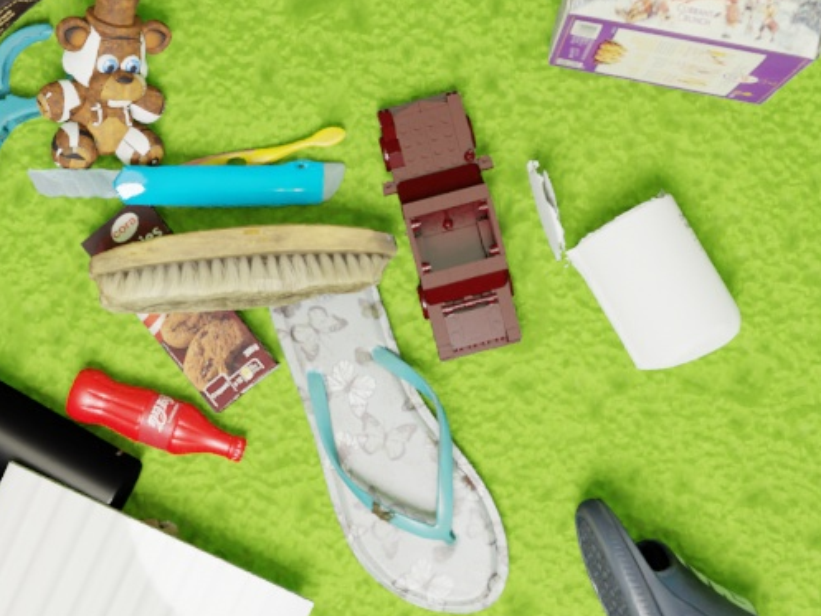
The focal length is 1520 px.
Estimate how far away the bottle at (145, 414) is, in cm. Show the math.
Edge pixels: (69, 389), (245, 451)
Actual size across the line of sight ≈ 12.3 cm
Apparent size = √((245 − 69)² + (451 − 389)²) = 187 px
Depth = focal length × actual size / apparent size = 1520 × 12.3 / 187 = 100.0 cm
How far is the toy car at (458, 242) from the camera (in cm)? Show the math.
Edge pixels: (419, 99), (483, 351)
Actual size across the line of sight ≈ 16.8 cm
Apparent size = √((483 − 419)² + (351 − 99)²) = 260 px
Depth = focal length × actual size / apparent size = 1520 × 16.8 / 260 = 98.2 cm
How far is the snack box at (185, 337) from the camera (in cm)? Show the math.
Edge pixels: (109, 218), (246, 391)
Actual size across the line of sight ≈ 14.5 cm
Apparent size = √((246 − 109)² + (391 − 218)²) = 221 px
Depth = focal length × actual size / apparent size = 1520 × 14.5 / 221 = 99.7 cm
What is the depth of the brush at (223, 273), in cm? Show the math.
Edge pixels: (91, 277), (396, 250)
Actual size across the line of sight ≈ 19.3 cm
Apparent size = √((396 − 91)² + (277 − 250)²) = 306 px
Depth = focal length × actual size / apparent size = 1520 × 19.3 / 306 = 95.9 cm
